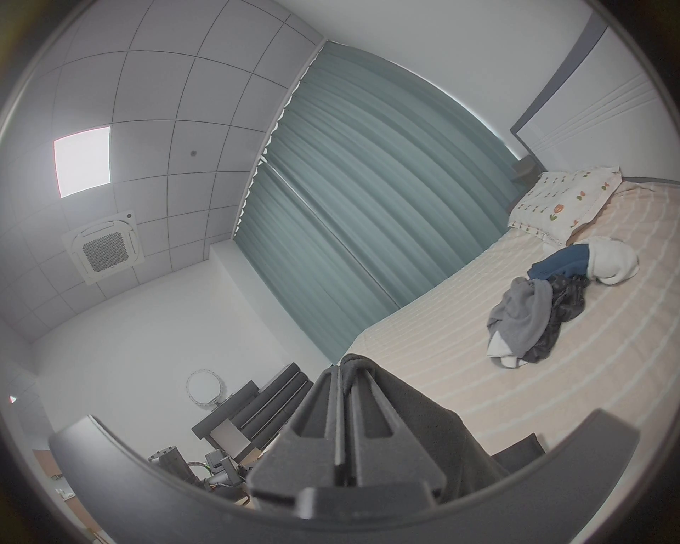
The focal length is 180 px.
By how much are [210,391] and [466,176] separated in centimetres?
371.1

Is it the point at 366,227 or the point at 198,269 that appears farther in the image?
the point at 198,269

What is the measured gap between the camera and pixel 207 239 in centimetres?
260.5

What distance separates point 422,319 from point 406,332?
0.418ft

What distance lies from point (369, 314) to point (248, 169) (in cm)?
252.7

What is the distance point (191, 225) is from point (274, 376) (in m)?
2.547

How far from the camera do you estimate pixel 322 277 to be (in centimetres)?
231.5

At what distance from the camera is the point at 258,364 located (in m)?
2.499

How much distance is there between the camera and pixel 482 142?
1020mm

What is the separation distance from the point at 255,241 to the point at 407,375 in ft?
9.286

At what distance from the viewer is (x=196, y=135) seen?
128.7 centimetres

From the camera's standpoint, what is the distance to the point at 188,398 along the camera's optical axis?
1.686m

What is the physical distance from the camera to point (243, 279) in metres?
2.822

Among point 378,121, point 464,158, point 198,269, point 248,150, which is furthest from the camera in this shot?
point 198,269

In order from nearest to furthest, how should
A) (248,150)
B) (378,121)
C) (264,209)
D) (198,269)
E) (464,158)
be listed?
(464,158)
(378,121)
(248,150)
(264,209)
(198,269)

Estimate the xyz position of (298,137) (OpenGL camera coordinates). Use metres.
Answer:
(-0.469, 1.531, -1.778)

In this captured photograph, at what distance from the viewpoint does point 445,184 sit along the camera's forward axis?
1292 mm

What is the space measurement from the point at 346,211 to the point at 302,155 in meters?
0.845

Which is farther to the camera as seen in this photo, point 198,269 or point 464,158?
point 198,269

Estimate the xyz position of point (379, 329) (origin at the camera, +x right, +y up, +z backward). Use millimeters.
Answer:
(333, -474, -1481)

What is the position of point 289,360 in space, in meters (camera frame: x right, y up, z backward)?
(-0.758, -1.340, -2.592)

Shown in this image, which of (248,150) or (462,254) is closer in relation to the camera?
(462,254)

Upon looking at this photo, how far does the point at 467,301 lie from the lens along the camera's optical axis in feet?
2.514
